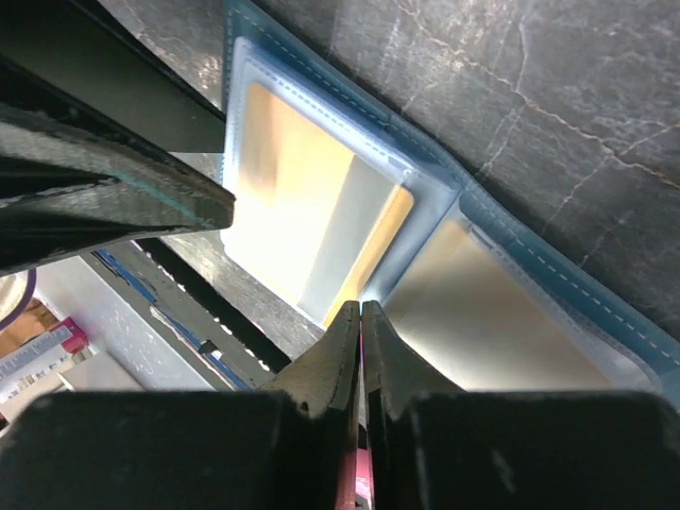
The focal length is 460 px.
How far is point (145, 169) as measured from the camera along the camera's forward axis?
0.118 m

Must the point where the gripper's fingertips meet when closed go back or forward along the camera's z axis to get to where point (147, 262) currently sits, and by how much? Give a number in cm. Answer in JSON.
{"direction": "forward", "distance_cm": 16.9}

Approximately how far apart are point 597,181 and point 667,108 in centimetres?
1.9

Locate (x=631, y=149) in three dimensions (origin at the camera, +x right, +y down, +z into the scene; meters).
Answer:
(0.056, -0.020, 0.084)

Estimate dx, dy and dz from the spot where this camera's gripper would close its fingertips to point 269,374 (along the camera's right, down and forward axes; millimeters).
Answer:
(-51, 56, 138)

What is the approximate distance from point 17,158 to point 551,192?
121mm

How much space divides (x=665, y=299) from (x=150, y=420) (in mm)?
105

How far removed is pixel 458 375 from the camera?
14.3cm

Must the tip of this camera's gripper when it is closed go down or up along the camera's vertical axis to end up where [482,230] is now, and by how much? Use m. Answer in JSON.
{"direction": "up", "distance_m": 0.024}

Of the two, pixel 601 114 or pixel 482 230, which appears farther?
pixel 482 230

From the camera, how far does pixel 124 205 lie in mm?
128

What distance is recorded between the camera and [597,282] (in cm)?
10.4

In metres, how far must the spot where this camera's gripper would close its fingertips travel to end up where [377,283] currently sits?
0.011

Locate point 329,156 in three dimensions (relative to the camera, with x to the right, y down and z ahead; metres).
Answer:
(-0.002, -0.026, 0.123)

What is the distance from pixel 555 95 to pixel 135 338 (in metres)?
0.472

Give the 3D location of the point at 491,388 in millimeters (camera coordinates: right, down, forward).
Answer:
(46, 41, 137)

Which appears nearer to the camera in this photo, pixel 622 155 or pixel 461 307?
pixel 622 155

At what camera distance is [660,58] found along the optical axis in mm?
74

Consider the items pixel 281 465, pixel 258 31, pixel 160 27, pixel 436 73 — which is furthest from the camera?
pixel 160 27

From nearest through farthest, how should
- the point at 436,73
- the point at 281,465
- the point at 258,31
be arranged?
the point at 281,465
the point at 436,73
the point at 258,31

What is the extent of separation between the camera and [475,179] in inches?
4.36

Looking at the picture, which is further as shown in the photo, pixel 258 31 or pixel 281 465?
pixel 258 31

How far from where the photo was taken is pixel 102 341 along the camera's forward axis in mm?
627

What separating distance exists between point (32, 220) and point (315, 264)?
80 millimetres

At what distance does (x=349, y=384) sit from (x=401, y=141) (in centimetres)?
6.2

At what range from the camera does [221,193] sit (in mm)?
135

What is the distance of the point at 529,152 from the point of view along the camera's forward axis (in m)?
0.098
